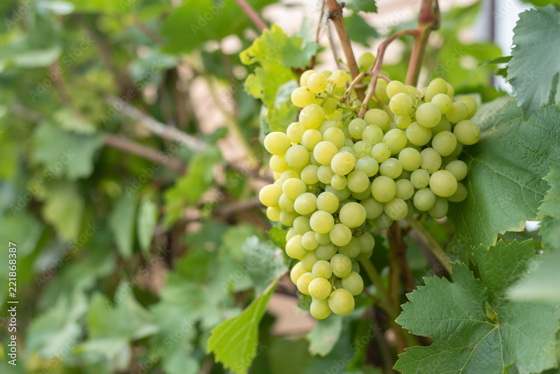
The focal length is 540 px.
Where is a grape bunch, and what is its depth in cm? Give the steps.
Position in the image: (360, 175)
Opposite edges: (290, 276), (436, 79)
Apparent size = sqrt((436 - 290)^2 + (276 - 79)^2) = 245 px
Physical size: about 15.5 cm
Depth = focal length * physical size / apparent size = 540 * 15.5 / 245 = 34.2 cm
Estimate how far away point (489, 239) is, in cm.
34.3
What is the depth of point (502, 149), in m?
0.356
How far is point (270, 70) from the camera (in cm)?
40.3
